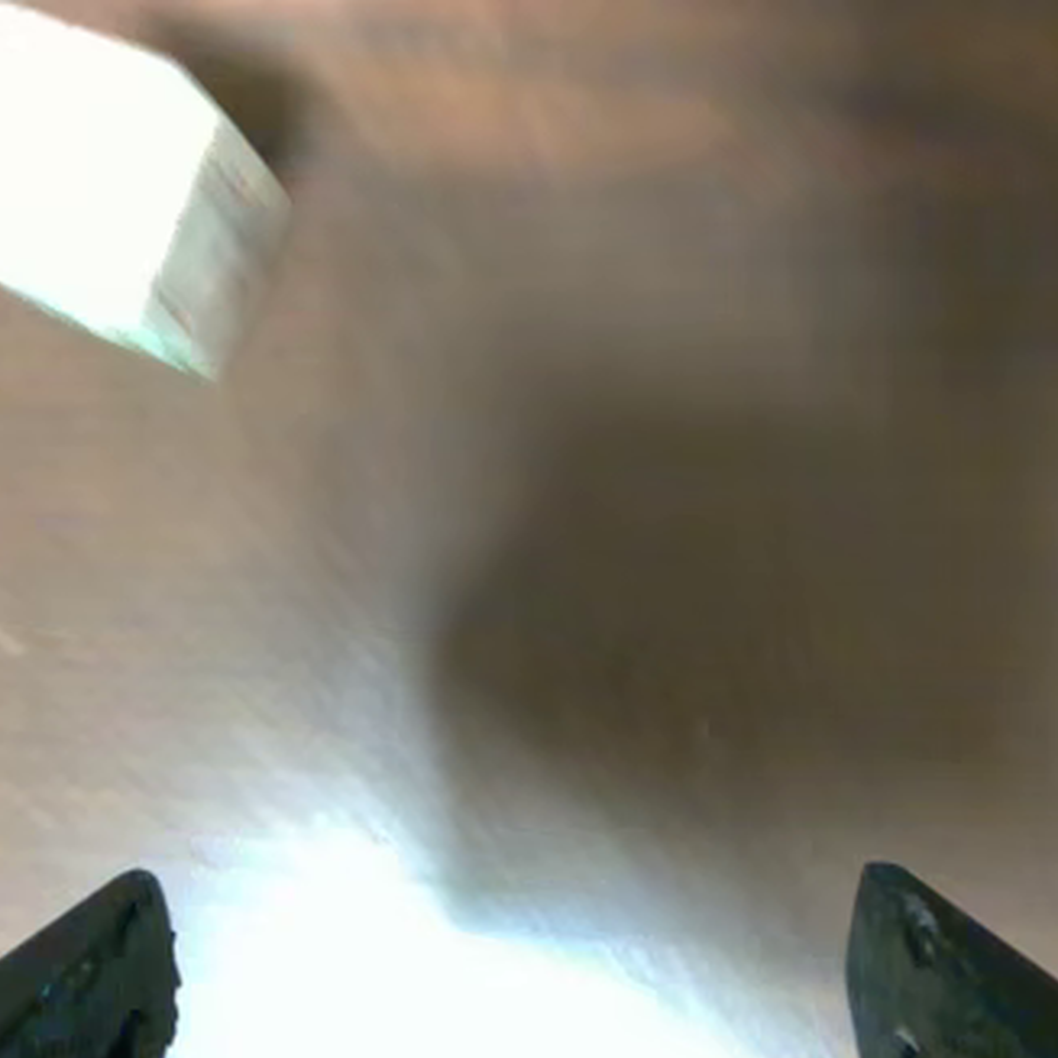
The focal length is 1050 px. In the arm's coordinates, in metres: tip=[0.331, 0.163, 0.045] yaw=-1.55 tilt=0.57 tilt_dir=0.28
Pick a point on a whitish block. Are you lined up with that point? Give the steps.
Whitish block: pixel (95, 189)
Going straight down, the gripper lands at: (551, 872)
Gap right in the image ≈ -0.052 m
Gap up in the image ≈ 0.084 m
Image right, in the arm's axes = (cos(yaw), sin(yaw)) = (cos(-1.55), sin(-1.55)) = (0.021, -1.000)
Image up, in the arm's axes = (-sin(yaw), cos(yaw)) = (1.000, 0.021)
Move = gap right × image right + gap up × image up = -0.052 × (0.021, -1.000) + 0.084 × (1.000, 0.021) = (0.083, 0.054) m
Goal = tip + move = (0.331, 0.163) + (0.083, 0.054) = (0.414, 0.217) m
Length of the move = √(0.083² + 0.054²) = 0.099 m
Lined up (within 0.02 m)? 0.099 ≥ 0.02, so no
